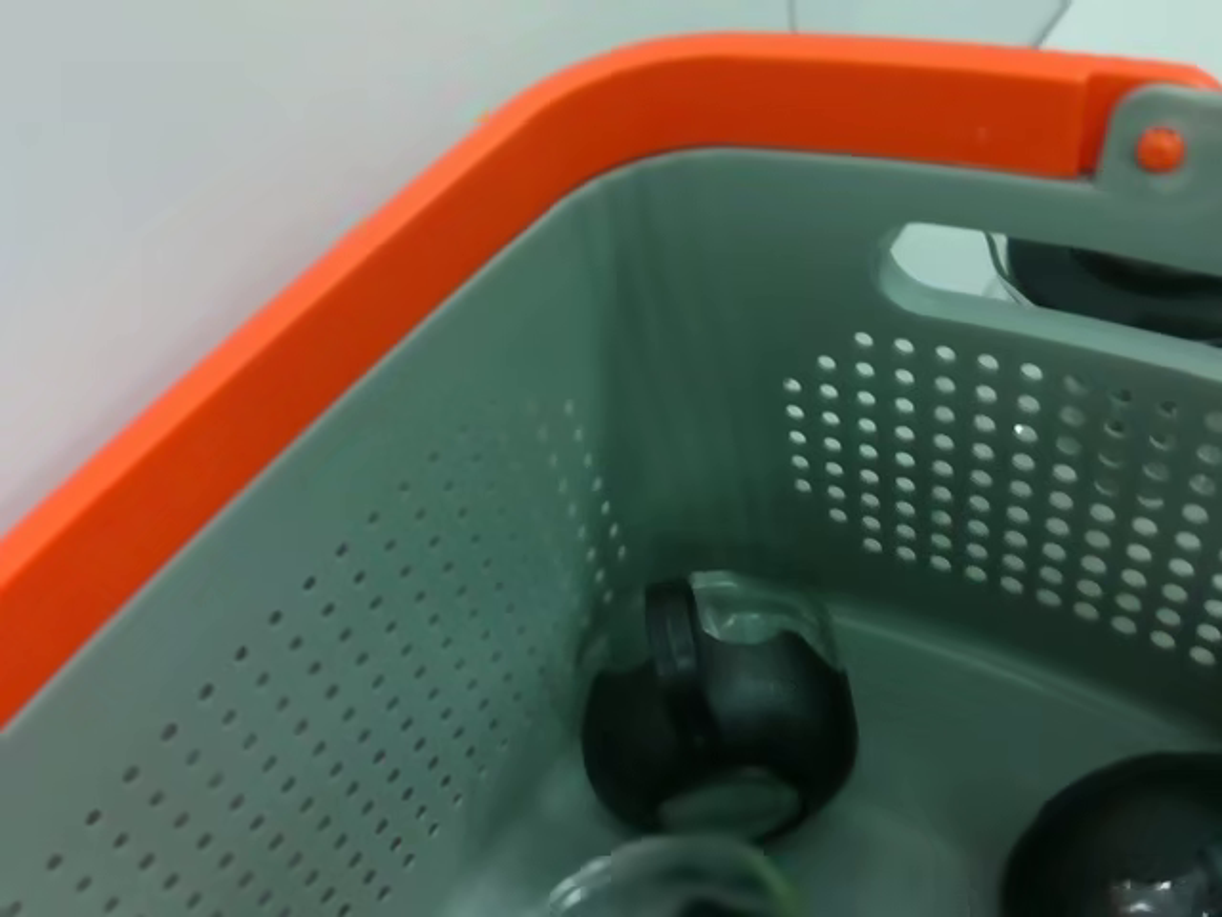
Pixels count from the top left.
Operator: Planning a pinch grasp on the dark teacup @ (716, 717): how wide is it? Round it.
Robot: About 7 centimeters.
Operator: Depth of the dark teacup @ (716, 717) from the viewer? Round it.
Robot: Somewhere near 30 centimeters.
